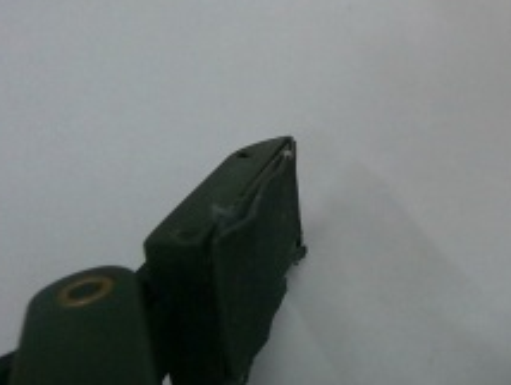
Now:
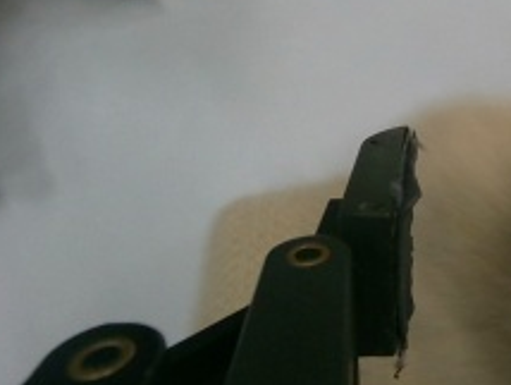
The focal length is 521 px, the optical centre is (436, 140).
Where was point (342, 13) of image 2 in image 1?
out of view
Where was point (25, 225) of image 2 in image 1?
out of view
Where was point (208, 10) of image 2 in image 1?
out of view
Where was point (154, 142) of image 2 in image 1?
out of view
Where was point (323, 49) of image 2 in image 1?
out of view
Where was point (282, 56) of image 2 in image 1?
out of view
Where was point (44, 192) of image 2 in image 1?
out of view
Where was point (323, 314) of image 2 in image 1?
on the gripper
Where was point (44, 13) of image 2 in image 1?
out of view
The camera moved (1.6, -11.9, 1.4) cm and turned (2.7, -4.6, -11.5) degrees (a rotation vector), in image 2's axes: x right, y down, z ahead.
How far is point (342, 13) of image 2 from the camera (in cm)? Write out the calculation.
Same point in image 1: out of view, so can't triangulate
Estimated depth: about 21.3 cm
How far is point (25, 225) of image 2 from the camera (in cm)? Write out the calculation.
Same point in image 1: out of view, so can't triangulate
Estimated depth: about 16.1 cm
